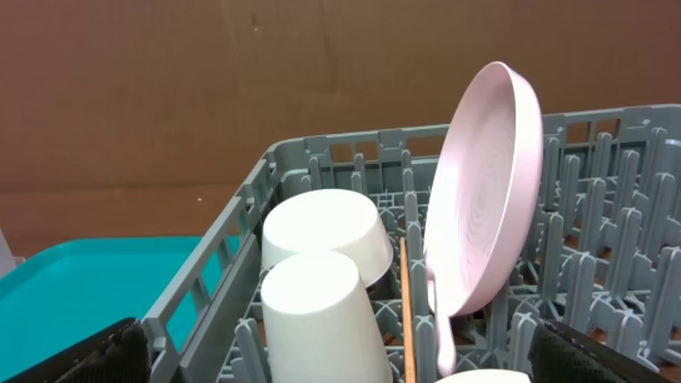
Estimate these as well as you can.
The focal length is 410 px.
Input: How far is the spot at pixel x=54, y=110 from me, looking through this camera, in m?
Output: I'd estimate 0.710 m.
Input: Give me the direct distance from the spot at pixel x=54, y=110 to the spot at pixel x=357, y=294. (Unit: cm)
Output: Best guess: 73.6 cm.
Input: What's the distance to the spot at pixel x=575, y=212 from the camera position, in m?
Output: Roughly 0.444 m.
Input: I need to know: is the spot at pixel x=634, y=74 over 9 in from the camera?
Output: Yes.
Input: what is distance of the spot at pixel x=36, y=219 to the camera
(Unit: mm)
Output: Its depth is about 663 mm.
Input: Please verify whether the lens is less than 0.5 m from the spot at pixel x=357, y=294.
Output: Yes.
